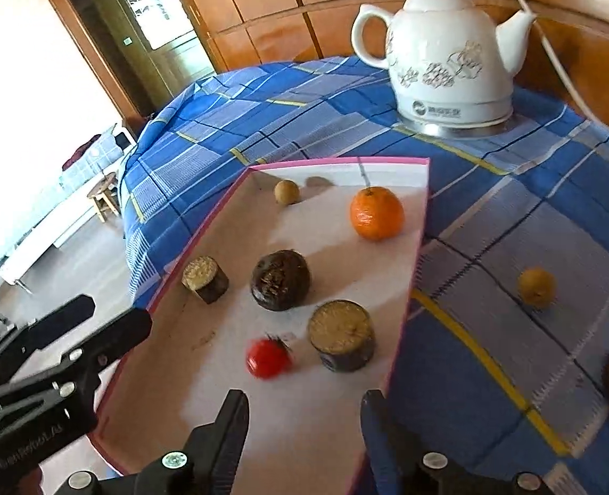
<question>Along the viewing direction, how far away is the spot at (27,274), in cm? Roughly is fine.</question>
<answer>200 centimeters</answer>
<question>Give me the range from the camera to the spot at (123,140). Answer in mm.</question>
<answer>1854 millimeters</answer>
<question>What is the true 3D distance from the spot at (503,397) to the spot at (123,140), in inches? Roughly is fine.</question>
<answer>90 inches</answer>
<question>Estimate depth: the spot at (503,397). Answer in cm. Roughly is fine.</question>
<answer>14 centimeters</answer>
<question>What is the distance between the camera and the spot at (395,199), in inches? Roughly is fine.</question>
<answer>9 inches</answer>
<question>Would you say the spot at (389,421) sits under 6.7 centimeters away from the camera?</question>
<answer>nope</answer>
